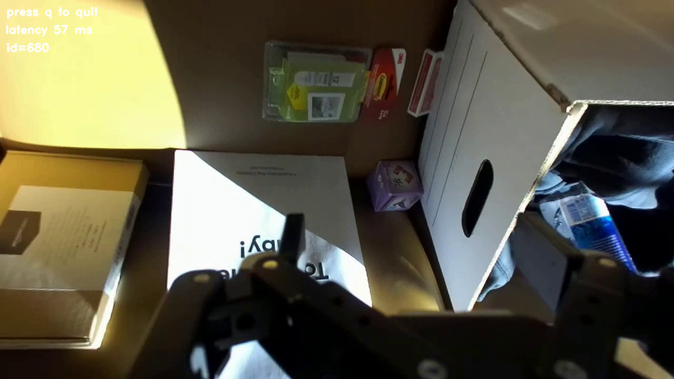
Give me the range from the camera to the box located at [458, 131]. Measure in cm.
approximately 42.1 cm
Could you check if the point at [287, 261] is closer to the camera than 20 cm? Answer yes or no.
yes
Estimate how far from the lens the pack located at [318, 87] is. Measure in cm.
approximately 45.8 cm
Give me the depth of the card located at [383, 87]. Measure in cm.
approximately 48.6 cm
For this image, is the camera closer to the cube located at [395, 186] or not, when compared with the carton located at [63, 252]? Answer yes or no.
no
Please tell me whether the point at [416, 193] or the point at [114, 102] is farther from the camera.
the point at [416, 193]
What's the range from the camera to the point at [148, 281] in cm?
approximately 46.1 cm
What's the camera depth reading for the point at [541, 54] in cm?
approximately 30.0 cm
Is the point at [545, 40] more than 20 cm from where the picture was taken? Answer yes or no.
yes
